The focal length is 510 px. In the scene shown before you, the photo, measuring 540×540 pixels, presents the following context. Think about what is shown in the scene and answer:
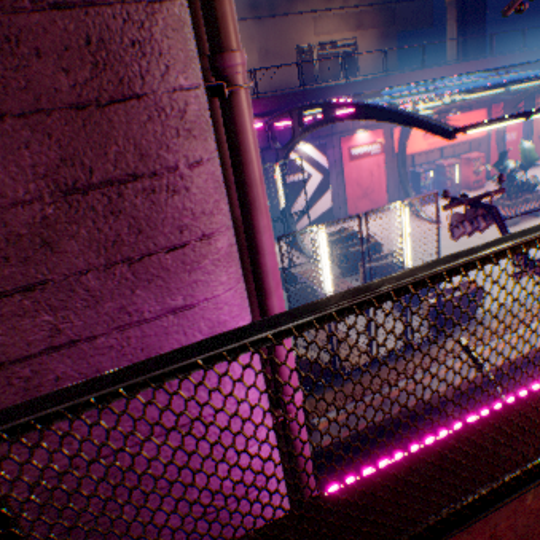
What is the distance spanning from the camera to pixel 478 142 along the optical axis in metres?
30.7

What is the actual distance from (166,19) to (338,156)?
25.5 m

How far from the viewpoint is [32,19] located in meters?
2.41

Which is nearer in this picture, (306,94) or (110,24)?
(110,24)

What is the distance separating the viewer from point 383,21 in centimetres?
4856

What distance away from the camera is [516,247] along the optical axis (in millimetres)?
1633

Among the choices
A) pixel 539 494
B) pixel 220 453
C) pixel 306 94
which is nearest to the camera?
pixel 539 494

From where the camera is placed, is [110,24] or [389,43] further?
[389,43]

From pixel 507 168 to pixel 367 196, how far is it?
741 cm

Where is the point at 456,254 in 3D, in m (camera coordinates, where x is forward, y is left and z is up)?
(1.56, -0.59, 0.05)

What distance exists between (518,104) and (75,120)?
3054 cm

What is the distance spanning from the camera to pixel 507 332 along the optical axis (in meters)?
15.8

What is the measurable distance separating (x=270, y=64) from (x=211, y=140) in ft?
150

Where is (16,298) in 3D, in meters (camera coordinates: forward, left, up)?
(2.72, 1.28, -0.16)

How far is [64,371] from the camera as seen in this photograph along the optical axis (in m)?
2.92

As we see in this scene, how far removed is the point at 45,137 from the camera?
2561mm

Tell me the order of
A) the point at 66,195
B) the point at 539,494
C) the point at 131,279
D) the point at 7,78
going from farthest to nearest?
the point at 131,279
the point at 66,195
the point at 7,78
the point at 539,494

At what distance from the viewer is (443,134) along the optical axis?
1344cm

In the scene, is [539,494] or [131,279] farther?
[131,279]

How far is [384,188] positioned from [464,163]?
18.0 feet

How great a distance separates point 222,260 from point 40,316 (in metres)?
1.03

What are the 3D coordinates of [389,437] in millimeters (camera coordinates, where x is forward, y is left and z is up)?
(13332, -3278, -4545)

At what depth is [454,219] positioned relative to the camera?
8895 millimetres
